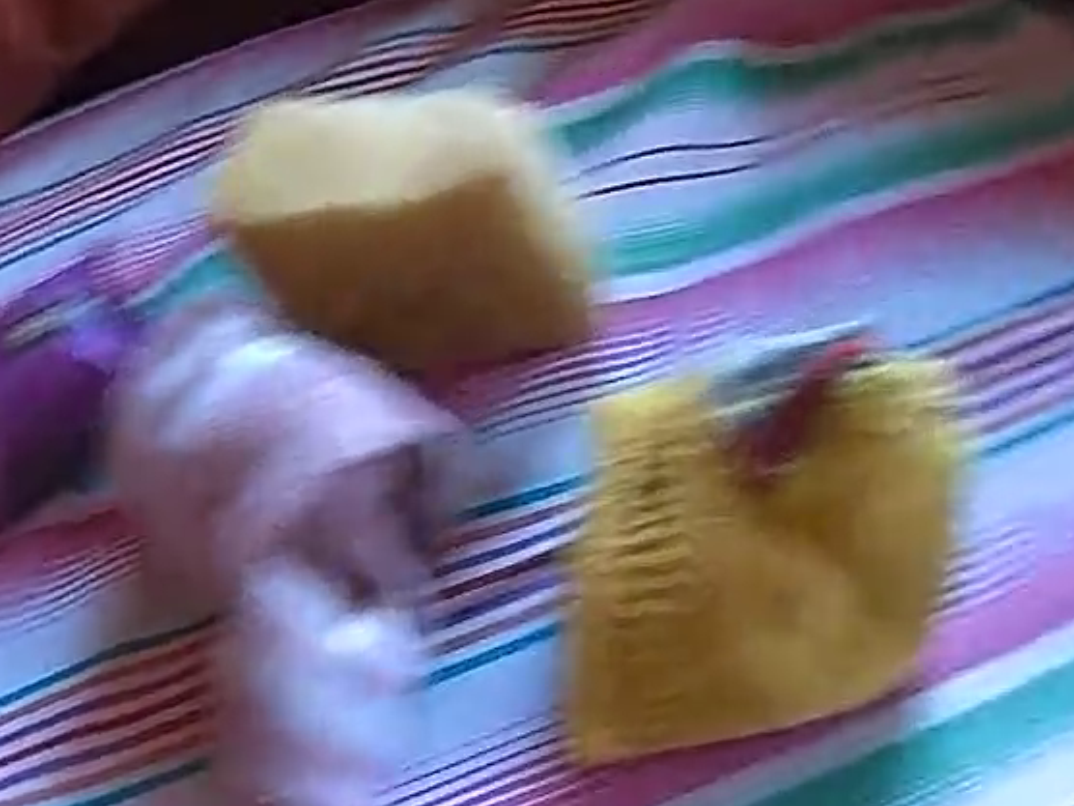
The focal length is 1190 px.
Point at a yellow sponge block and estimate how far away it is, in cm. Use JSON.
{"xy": [414, 232], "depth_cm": 21.1}
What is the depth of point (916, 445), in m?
0.171
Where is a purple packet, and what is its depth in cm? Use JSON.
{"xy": [28, 397], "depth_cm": 24.2}
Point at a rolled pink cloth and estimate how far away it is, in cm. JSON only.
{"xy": [308, 571], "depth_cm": 19.1}
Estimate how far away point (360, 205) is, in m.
0.206
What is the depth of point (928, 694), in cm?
19.8
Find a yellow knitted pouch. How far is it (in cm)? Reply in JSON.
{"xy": [762, 561], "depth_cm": 17.8}
